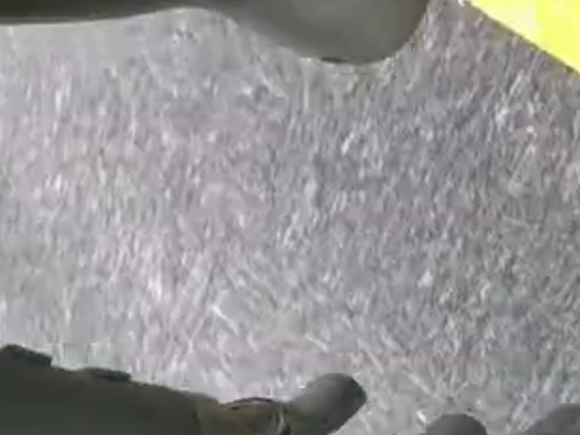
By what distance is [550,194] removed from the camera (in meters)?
0.675

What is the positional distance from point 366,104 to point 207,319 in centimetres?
35.2

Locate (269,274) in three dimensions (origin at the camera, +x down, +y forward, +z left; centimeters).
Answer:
(6.4, 92.0, 1.9)

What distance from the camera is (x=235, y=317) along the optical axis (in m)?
0.968

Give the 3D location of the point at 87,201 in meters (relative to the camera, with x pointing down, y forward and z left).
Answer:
(-0.018, 1.131, 0.256)

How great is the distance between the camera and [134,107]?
3.406 feet

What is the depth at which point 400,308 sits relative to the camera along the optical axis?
2.625ft

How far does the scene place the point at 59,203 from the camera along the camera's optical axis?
1176 mm

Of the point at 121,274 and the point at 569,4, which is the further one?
the point at 121,274

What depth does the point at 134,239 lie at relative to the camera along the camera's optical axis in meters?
1.073

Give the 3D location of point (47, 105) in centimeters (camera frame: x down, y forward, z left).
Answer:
(-14.4, 116.0, 30.9)

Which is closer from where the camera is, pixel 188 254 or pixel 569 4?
pixel 569 4

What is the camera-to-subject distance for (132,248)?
108.0 centimetres

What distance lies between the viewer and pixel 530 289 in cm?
69.9

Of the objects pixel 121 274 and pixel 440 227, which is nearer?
pixel 440 227

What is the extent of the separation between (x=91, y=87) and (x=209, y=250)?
0.274 metres

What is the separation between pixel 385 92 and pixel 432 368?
27.1 centimetres

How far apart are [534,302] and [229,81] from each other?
0.420 m

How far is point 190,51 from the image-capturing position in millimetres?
961

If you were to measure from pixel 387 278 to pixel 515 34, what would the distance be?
26.7 centimetres

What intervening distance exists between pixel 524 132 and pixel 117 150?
562mm
